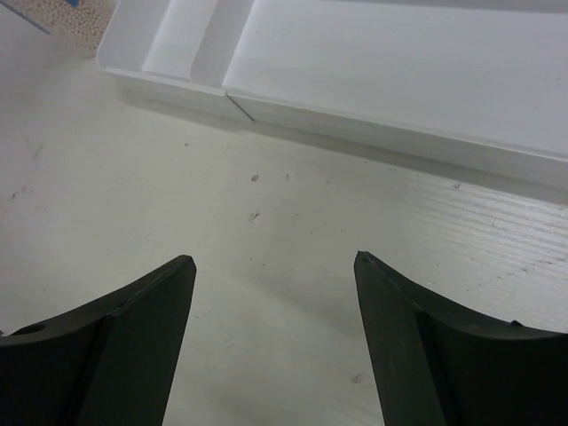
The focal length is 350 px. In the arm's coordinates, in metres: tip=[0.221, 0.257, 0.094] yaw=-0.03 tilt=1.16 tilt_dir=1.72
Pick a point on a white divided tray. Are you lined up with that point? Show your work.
White divided tray: pixel (456, 82)
Where the gripper would land if lowered vertically: (324, 274)
Gap right in the picture ≈ 0.088 m
Gap up in the picture ≈ 0.109 m
Picture right, in the arm's axes = (cos(yaw), sin(yaw)) = (cos(-0.03), sin(-0.03)) = (1.000, -0.030)
Picture up, in the arm's axes = (-sin(yaw), cos(yaw)) = (0.030, 1.000)
Move = gap right × picture right + gap up × picture up = 0.088 × (1.000, -0.030) + 0.109 × (0.030, 1.000) = (0.091, 0.106) m
New position = tip + move = (0.221, 0.257) + (0.091, 0.106) = (0.312, 0.363) m
Length of the move = √(0.091² + 0.106²) = 0.140 m
Lined up (within 0.02 m)? 0.140 ≥ 0.02, so no
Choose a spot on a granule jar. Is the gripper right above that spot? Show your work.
Granule jar: pixel (77, 22)
Where the gripper would land if lowered vertically: (324, 274)
Gap right in the picture ≈ -0.202 m
Gap up in the picture ≈ 0.225 m
Picture right, in the arm's axes = (cos(yaw), sin(yaw)) = (cos(-0.03), sin(-0.03)) = (1.000, -0.030)
Picture up, in the arm's axes = (-sin(yaw), cos(yaw)) = (0.030, 1.000)
Move = gap right × picture right + gap up × picture up = -0.202 × (1.000, -0.030) + 0.225 × (0.030, 1.000) = (-0.195, 0.231) m
New position = tip + move = (0.221, 0.257) + (-0.195, 0.231) = (0.026, 0.488) m
Length of the move = √((-0.195)² + 0.231²) = 0.302 m
Lined up (within 0.02 m)? 0.302 ≥ 0.02, so no
